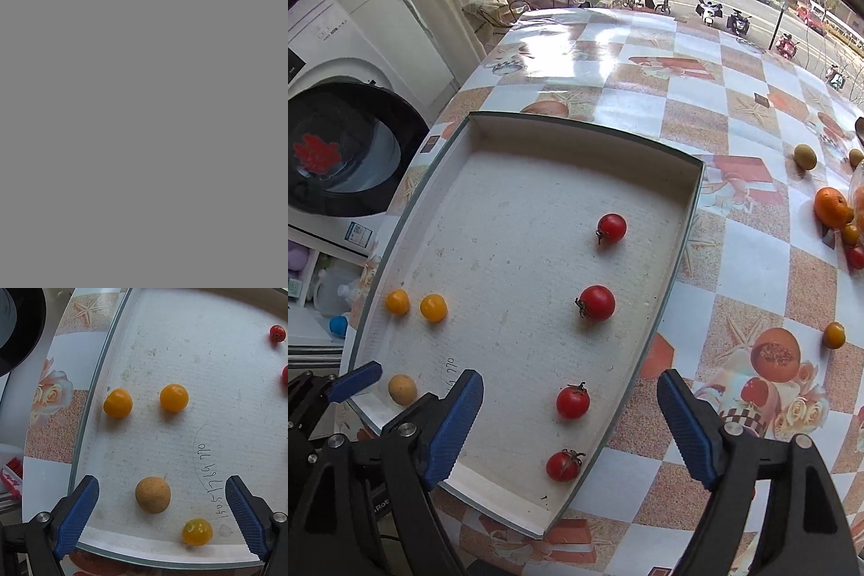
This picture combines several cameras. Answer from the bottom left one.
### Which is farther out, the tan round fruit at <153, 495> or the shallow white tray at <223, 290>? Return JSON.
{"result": "shallow white tray"}

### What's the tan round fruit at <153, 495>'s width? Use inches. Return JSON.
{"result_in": 0.9}

